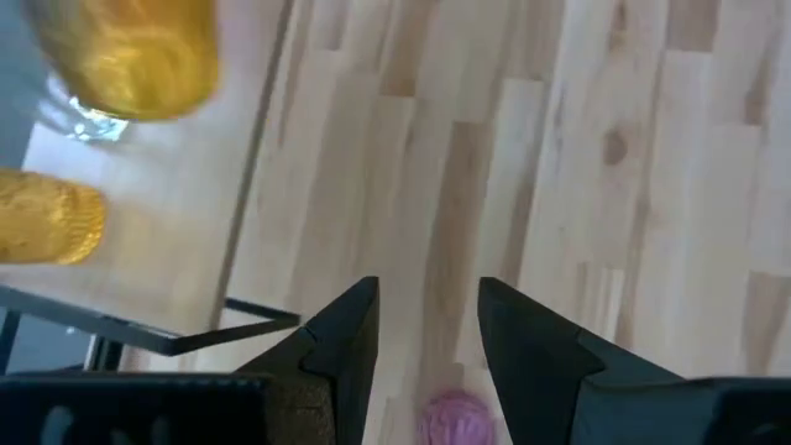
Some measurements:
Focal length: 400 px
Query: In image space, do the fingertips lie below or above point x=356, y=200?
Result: below
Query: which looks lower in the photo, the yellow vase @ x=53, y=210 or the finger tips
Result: the finger tips
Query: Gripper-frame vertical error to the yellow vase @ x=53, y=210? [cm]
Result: down 2.4 cm
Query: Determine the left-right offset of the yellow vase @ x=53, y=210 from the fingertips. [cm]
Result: left 23.8 cm
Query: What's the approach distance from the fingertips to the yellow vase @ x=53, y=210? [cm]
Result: 15.1 cm
